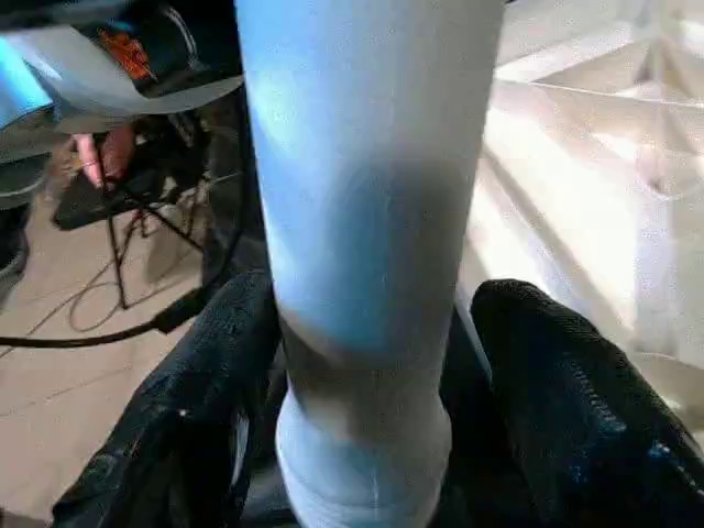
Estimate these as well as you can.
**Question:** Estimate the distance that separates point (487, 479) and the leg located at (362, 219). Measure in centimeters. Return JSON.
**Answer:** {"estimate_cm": 17}

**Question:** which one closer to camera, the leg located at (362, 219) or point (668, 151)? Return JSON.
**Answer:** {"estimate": "leg located at (362, 219)"}

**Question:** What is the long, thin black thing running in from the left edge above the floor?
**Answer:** A cable

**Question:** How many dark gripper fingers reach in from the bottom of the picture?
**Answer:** Two

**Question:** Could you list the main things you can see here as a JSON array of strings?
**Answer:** ["white pipe", "black gripper fingers", "black cable", "black stand with thin legs", "person's hand", "tiled floor", "translucent white plastic"]

